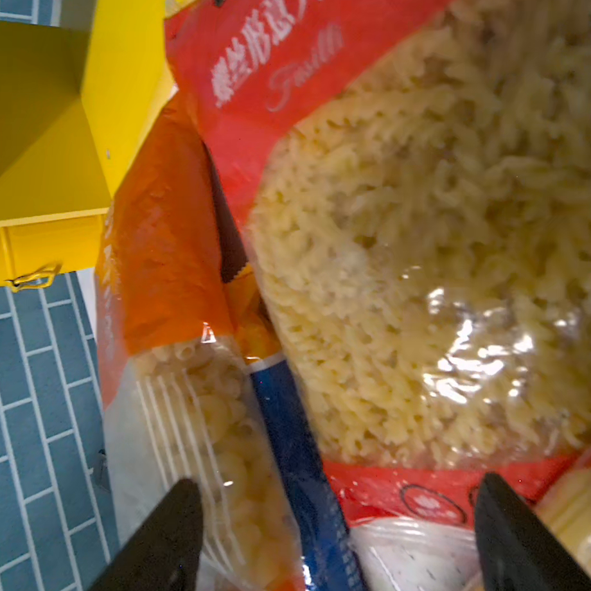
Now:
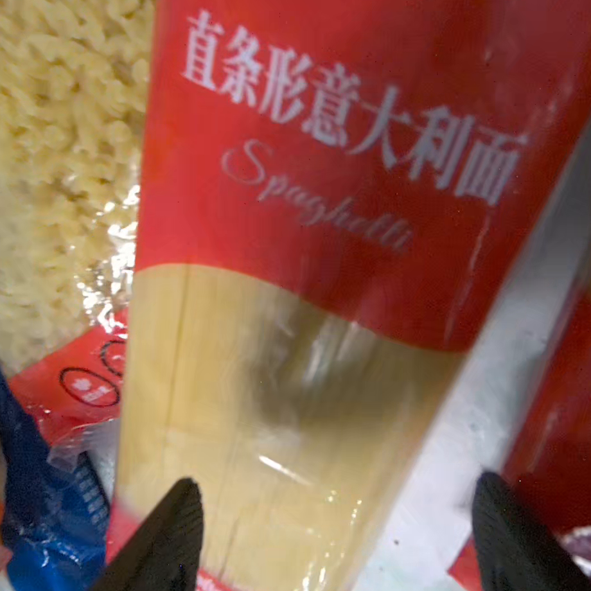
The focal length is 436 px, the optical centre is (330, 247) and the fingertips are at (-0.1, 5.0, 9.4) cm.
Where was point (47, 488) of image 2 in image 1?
[315, 543]
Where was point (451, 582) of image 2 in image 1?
out of view
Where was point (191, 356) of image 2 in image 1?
out of view
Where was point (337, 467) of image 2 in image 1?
out of view
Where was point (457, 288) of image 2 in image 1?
out of view
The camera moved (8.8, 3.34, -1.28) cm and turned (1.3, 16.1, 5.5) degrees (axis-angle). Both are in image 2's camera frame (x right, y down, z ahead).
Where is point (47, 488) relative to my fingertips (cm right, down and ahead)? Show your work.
Match in image 1: (315, 543)
Lens distortion: small
Without the rotation = (315, 543) rotated by (-1.3, -16.1, -5.5) degrees = (218, 577)
Shift in x = 218 − 47 = 171 px
Pixels from centre = 218 − 330 = -112 px
Depth = (focal length × move right − pixels from centre × move ahead) / shift = (436 × 8.8 − (-112) × (-1.28)) / 171 = (3836.8 − 143.36) / 171 = 3693.44 / 171 = 21.6 cm
Right of the camera ≈ -14.0 cm
Down from the camera ≈ 11.2 cm
From the fingertips = (right, down, depth) − fingertips = (-14.0, 11.2, 21.6) − (-0.1, 5.0, 9.4) = (-13.9, 6.2, 12.2) cm
If I closed now, would that point be between the fingertips? no
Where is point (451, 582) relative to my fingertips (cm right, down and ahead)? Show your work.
Match in image 1: out of view, so can't triangulate
Depth ≈ 12.8 cm
Right of the camera ≈ 3.5 cm
Down from the camera ≈ 9.2 cm
From the fingertips = (right, down, depth) − fingertips = (3.5, 9.2, 12.8) − (-0.1, 5.0, 9.4) = (3.6, 4.2, 3.4) cm
If I closed now, would that point be between the fingertips? no
